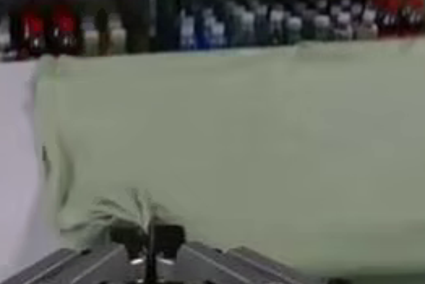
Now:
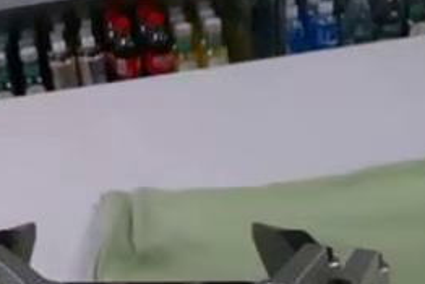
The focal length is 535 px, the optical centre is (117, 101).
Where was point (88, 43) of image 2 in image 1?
[4, 40]
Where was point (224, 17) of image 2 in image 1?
[129, 29]
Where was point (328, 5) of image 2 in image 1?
[220, 28]
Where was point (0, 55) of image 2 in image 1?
out of view
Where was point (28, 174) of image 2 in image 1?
out of view
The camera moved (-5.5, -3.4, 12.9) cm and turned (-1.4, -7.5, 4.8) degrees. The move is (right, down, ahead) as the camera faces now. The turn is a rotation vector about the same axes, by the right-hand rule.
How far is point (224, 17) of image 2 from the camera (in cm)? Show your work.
In image 1: (129, 29)
Lens distortion: small
Corrected for the turn = (129, 29) rotated by (1.4, 7.5, -4.8) degrees = (193, 11)
Parallax in x = 193 − 224 = -31 px
Pixels from centre = 193 − 117 = 76 px
Depth = (focal length × move right − pixels from centre × move ahead) / parallax = (535 × (-5.5) − 76 × 12.9) / (-31) = (-2942.5 − 980.4) / (-31) = -3922.9 / (-31) = 126.5 cm
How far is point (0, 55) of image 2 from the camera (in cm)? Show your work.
In image 1: out of view, so can't triangulate
Depth ≈ 124.2 cm
